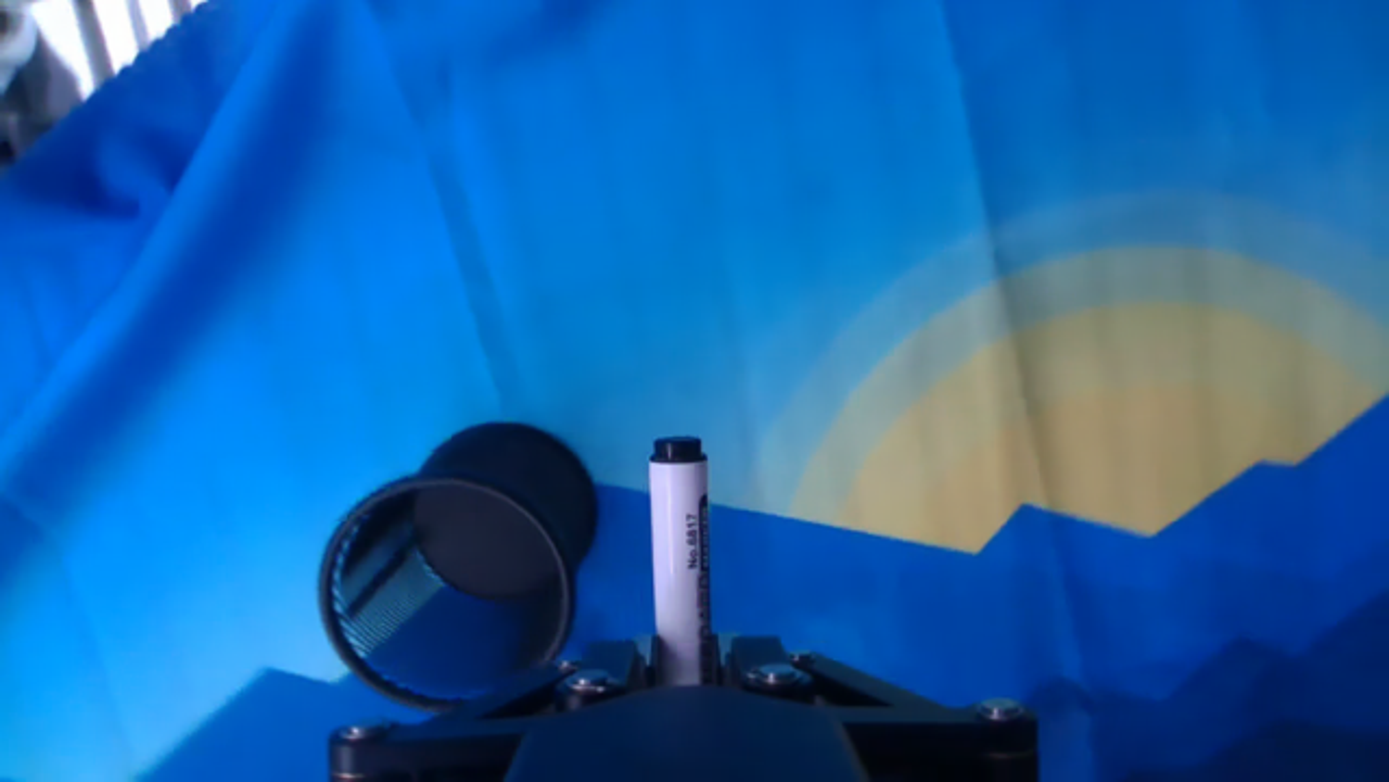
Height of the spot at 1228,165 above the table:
0.0 cm
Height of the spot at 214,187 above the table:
2.0 cm
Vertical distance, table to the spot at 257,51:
2.3 cm
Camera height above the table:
42.4 cm
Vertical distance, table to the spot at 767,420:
0.0 cm
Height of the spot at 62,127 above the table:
2.9 cm
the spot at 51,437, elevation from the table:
1.8 cm
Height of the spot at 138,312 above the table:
2.0 cm
